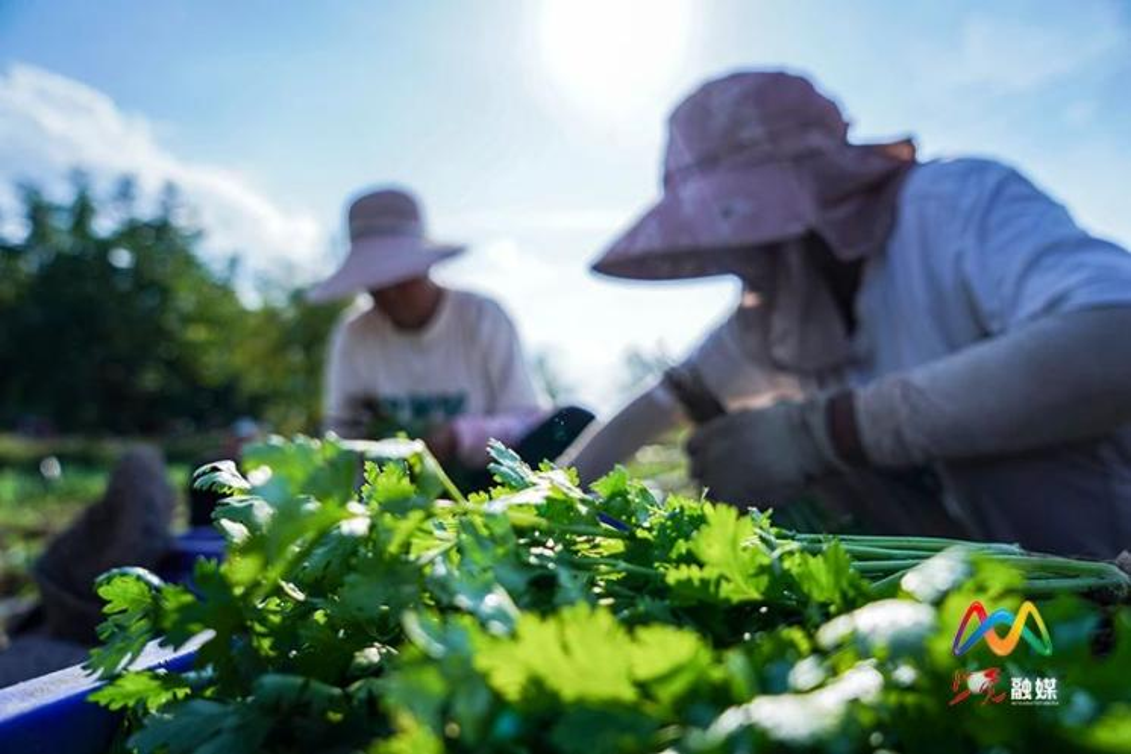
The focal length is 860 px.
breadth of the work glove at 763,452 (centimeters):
11
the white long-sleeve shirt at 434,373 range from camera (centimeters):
180
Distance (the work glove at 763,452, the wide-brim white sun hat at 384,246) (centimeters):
102
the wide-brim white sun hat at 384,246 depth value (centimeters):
178
